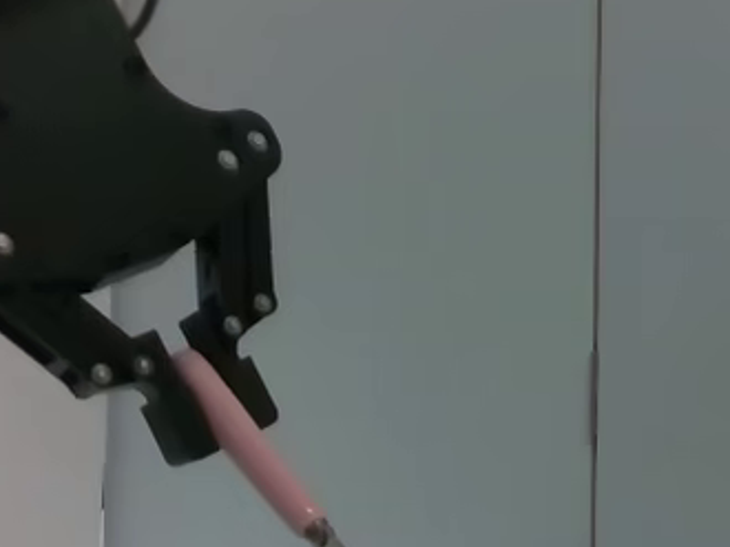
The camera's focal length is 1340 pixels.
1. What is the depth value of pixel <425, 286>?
0.774 m.
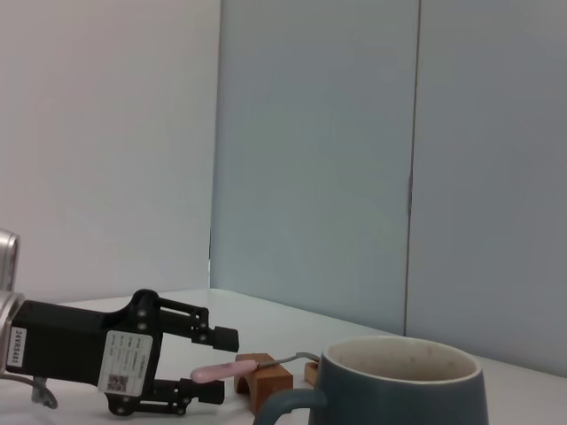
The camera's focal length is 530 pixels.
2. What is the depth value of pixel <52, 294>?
0.757 m.
